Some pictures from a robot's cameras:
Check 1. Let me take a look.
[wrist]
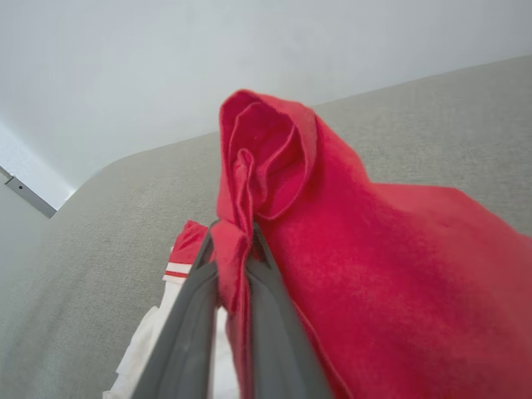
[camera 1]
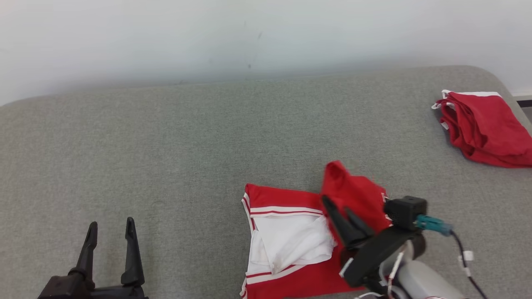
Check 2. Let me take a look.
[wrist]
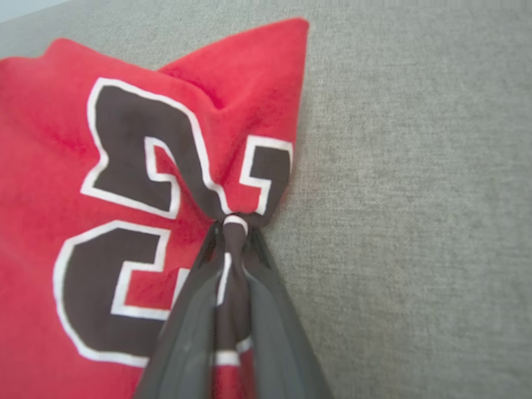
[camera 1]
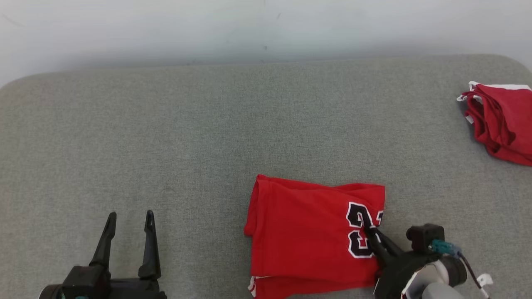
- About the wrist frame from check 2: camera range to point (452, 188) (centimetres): 9
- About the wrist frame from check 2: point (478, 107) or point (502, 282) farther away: point (478, 107)
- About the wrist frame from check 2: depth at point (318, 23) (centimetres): 15
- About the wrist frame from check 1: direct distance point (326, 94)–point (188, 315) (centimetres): 55
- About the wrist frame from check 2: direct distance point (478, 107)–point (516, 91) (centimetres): 2
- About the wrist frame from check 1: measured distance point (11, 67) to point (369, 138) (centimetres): 101
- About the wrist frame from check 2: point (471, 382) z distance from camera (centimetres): 7
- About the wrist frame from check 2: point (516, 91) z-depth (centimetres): 11
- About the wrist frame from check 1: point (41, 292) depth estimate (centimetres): 30
